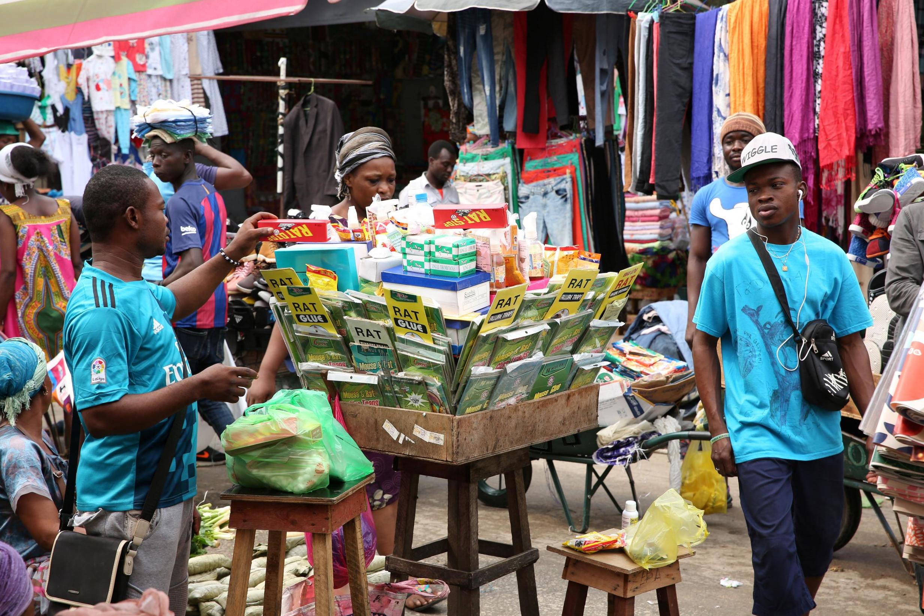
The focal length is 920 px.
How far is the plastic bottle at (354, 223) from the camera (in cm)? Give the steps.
Opposite edges: (348, 206), (360, 240)
True size across the line of sight ≈ 14.4 cm
Size in the image = sqrt((360 - 348)^2 + (240 - 206)^2) = 36 px
Distance = focal length * true size / size in the image = 920 * 14.4 / 36 = 368.0 cm
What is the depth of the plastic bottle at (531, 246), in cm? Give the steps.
Opposite edges: (530, 212), (532, 280)
True size across the line of sight ≈ 25.4 cm
Size in the image = sqrt((532 - 530)^2 + (280 - 212)^2) = 68 px
Distance = focal length * true size / size in the image = 920 * 25.4 / 68 = 343.6 cm
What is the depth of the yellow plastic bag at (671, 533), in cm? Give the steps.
Opposite edges: (636, 563), (694, 505)
True size across the line of sight ≈ 28.9 cm
Size in the image = sqrt((694 - 636)^2 + (563 - 505)^2) = 82 px
Distance = focal length * true size / size in the image = 920 * 28.9 / 82 = 324.2 cm
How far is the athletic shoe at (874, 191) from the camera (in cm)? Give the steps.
Opposite edges: (883, 169), (857, 212)
True size across the line of sight ≈ 25.1 cm
Size in the image = sqrt((883 - 857)^2 + (212 - 169)^2) = 50 px
Distance = focal length * true size / size in the image = 920 * 25.1 / 50 = 461.8 cm
